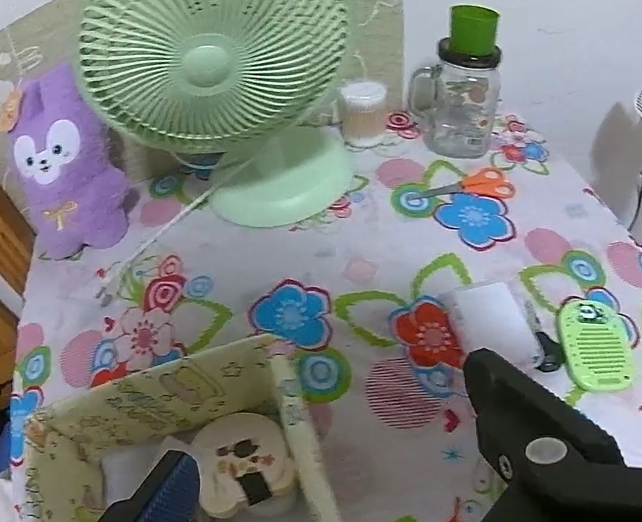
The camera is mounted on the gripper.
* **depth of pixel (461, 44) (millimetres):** 408
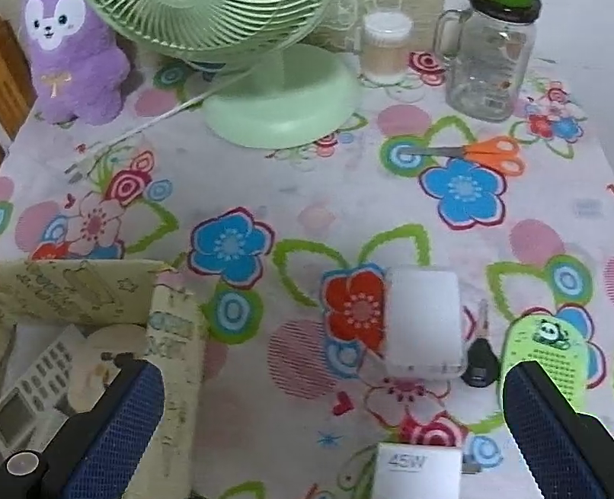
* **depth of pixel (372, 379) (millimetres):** 332
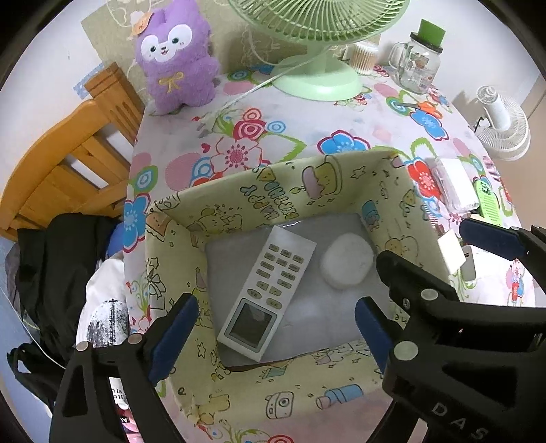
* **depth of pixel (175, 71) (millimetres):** 224
